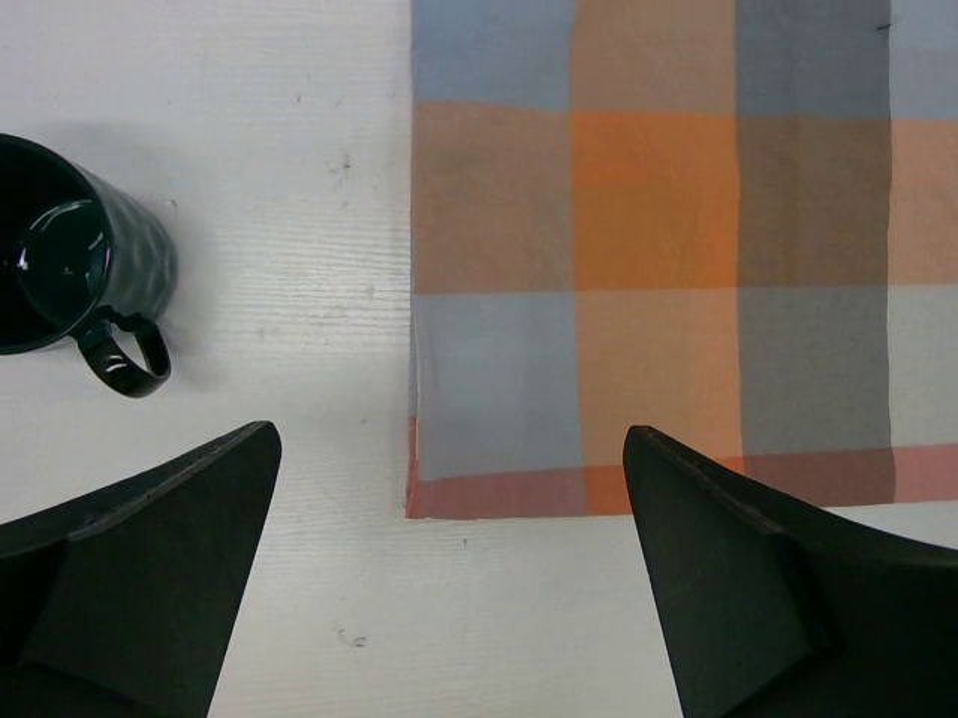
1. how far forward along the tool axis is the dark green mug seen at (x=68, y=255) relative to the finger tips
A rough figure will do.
~16 cm
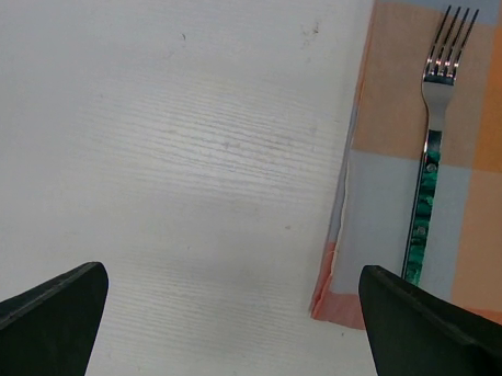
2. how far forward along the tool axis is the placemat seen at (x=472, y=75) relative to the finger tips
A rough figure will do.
~20 cm
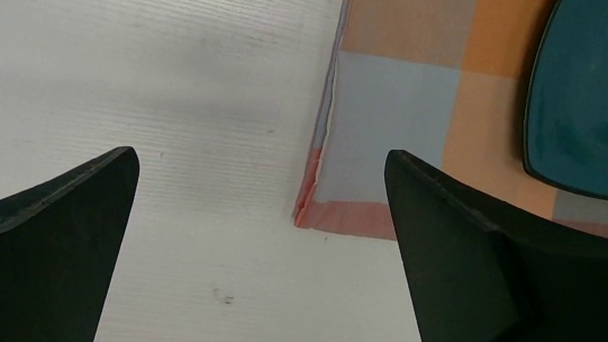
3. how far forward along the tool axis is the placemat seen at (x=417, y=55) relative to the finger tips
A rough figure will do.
~14 cm
